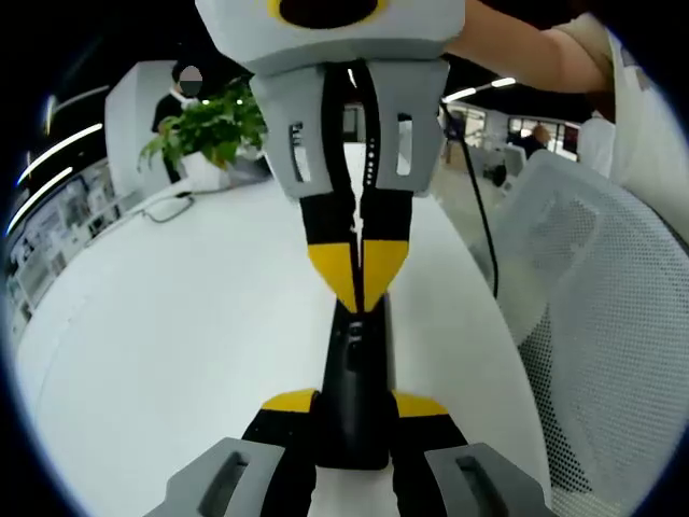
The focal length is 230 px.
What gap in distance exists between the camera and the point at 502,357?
0.451 ft

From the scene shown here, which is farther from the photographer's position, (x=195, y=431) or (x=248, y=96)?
(x=248, y=96)

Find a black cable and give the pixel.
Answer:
[482,217]

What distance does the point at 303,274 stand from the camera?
0.218 meters

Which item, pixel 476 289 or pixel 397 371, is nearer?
pixel 397 371

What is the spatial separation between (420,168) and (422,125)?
0.019 meters

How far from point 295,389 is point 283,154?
130 mm

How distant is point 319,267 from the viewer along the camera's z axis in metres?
0.109

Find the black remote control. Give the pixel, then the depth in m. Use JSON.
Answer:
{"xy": [361, 372], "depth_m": 0.124}

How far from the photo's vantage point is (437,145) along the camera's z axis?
0.259 ft

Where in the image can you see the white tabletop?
(162,345)

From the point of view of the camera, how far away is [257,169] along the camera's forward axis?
0.512m

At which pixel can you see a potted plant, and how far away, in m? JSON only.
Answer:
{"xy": [210, 129], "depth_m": 0.380}

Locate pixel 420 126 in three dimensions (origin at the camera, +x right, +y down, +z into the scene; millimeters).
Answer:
(26, -62, 75)

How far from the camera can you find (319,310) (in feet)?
0.592

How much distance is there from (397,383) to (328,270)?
8.2cm

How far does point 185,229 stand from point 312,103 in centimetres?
39.1

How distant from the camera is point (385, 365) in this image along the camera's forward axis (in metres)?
0.130

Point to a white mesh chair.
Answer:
(603, 312)

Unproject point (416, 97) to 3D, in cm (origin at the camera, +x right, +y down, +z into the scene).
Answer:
(2.4, -7.3, 6.8)

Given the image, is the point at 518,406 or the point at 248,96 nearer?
the point at 518,406

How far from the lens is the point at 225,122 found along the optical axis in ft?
1.270
